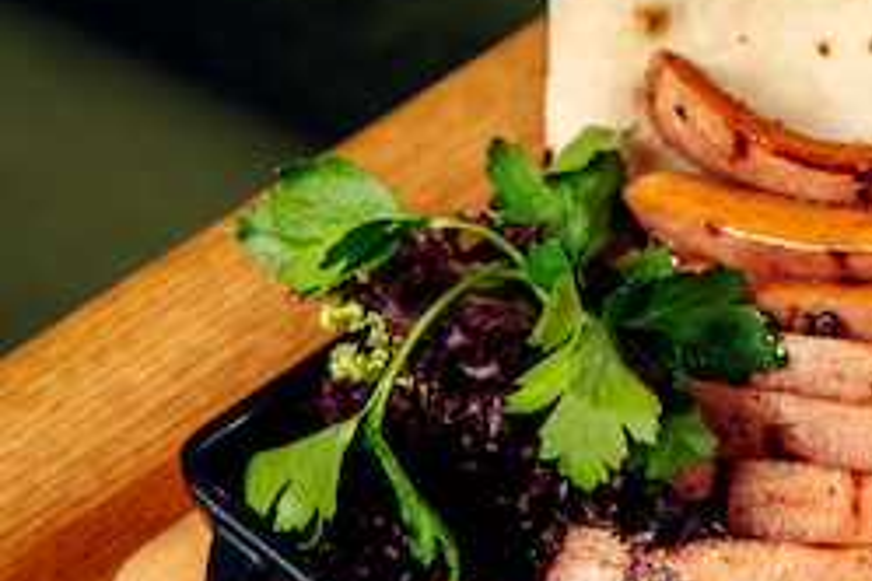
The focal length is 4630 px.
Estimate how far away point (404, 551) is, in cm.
93.6
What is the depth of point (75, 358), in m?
1.075
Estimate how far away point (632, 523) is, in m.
0.940
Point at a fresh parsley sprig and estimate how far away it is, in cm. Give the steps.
Pixel: (523, 260)
Edges: (264, 267), (768, 323)
Size in the image = √((768 - 264)² + (323 - 267)²) = 507 px
Physical size ≈ 10.4 cm
Distance from the camera = focal length × physical size / size in the image = 4630 × 10.4 / 507 = 95.0 cm
